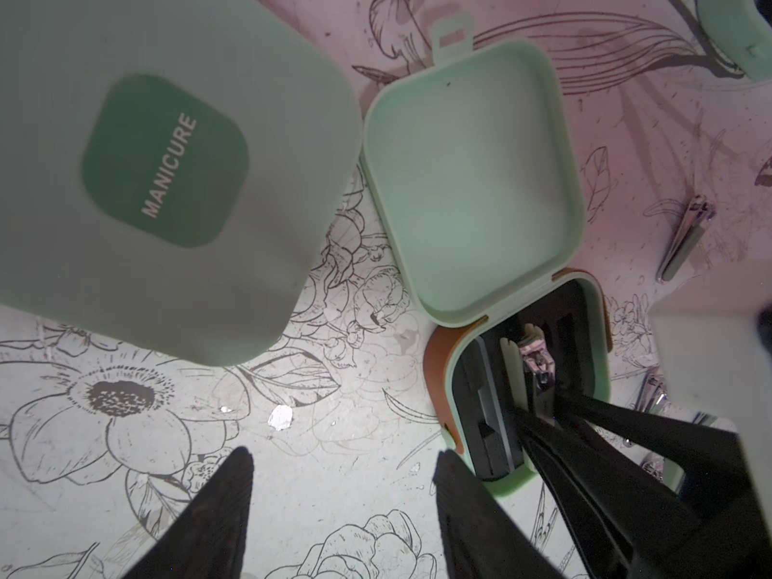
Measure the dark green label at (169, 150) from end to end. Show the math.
Actual size ≈ 4.0 cm
Endpoints: (136, 226), (193, 97)
Size in the image = √((193 - 136)² + (226 - 97)²) = 141 px
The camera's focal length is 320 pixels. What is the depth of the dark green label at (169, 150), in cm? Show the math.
Distance = focal length · actual size / size in the image = 320 · 4.0 / 141 = 9.1 cm
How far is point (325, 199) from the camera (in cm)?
11.4
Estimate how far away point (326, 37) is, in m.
0.13
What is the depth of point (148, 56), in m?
0.09
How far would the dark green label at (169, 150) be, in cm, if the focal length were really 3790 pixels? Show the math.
Distance = focal length · actual size / size in the image = 3790 · 4.0 / 141 = 107.5 cm
